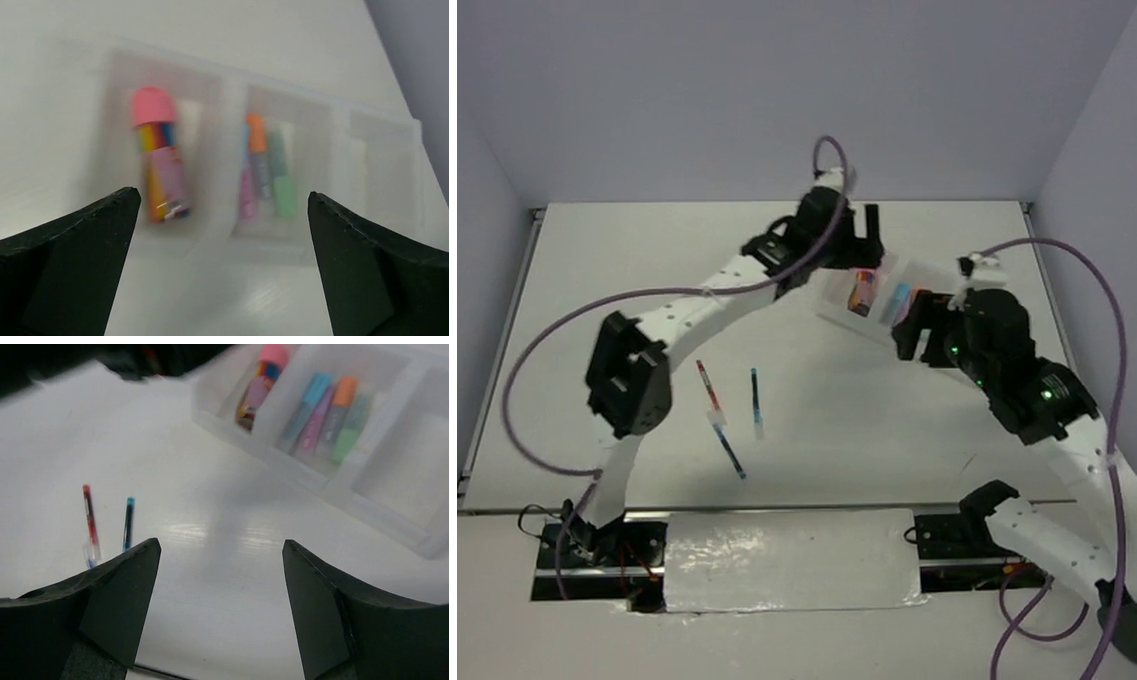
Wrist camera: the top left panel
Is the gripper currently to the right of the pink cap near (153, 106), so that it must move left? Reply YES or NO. YES.
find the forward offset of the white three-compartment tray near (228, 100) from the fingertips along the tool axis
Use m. 0.143 meters forward.
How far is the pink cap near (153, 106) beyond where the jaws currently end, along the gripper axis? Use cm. Looks like 14.5 centimeters.
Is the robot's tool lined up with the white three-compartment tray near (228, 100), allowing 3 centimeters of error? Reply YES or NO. NO.
